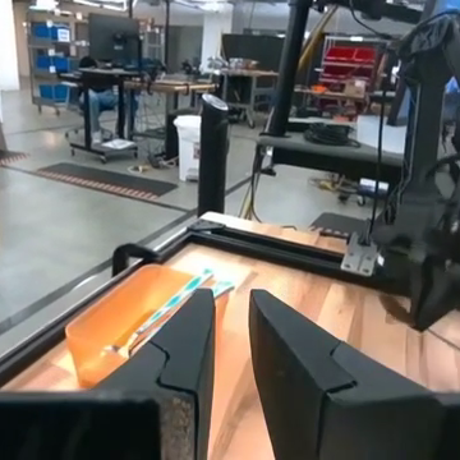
Next target the orange bin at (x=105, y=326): what gripper-frame move gets the fingertips there?
Left by 118 millimeters; down by 216 millimeters; forward by 328 millimeters.

